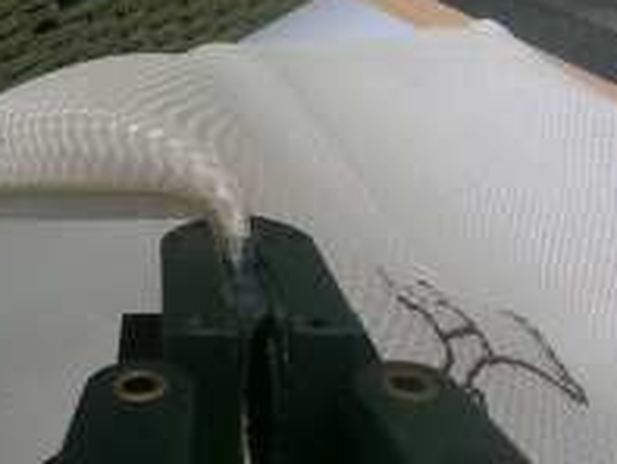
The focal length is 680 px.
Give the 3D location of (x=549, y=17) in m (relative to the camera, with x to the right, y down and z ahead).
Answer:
(0.512, -0.468, 1.611)

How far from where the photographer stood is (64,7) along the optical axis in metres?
0.316

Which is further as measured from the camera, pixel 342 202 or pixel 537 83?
pixel 537 83

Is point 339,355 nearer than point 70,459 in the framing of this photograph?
No

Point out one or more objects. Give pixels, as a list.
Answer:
- mesh bag [518,221]

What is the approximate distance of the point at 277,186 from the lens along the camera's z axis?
310mm

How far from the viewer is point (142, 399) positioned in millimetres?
69

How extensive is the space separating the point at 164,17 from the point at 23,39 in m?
0.084

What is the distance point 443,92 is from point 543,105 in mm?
48

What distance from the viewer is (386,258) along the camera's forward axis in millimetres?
300

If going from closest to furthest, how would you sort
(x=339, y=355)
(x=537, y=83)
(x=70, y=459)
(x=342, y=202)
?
(x=70, y=459) < (x=339, y=355) < (x=342, y=202) < (x=537, y=83)

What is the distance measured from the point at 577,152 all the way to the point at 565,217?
0.041 metres

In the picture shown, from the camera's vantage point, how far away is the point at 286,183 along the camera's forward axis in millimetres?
312

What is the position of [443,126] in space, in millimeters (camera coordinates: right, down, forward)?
(64, -52, 357)

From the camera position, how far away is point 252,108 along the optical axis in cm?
33.2

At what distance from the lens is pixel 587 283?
310 mm

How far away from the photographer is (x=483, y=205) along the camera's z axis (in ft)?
1.083
